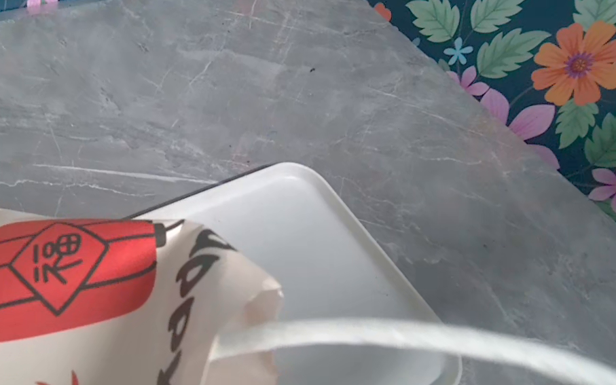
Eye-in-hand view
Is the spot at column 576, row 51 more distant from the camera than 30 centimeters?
Yes.
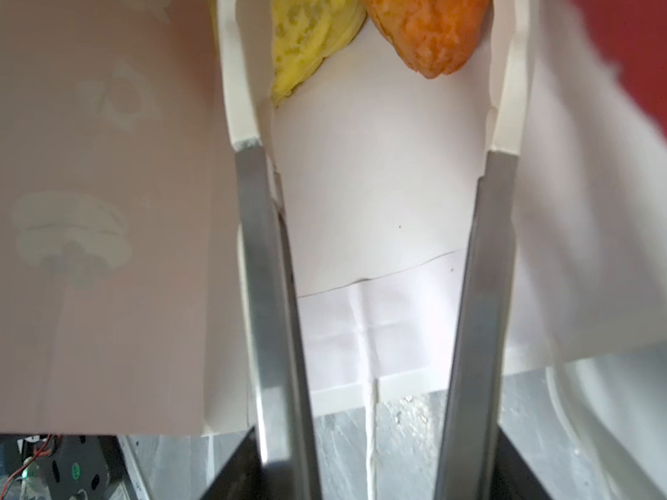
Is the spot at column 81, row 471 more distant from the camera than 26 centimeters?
Yes.
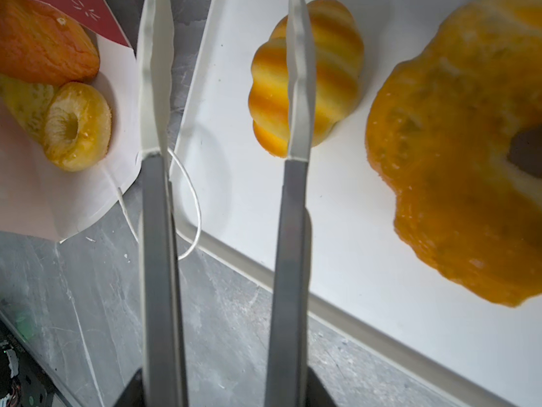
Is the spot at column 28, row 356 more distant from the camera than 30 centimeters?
Yes.
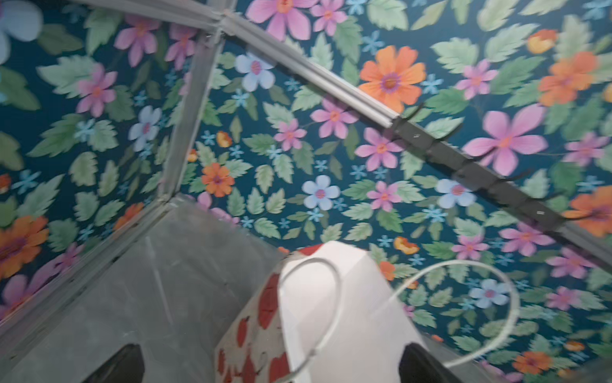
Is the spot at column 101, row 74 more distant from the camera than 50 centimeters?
No.
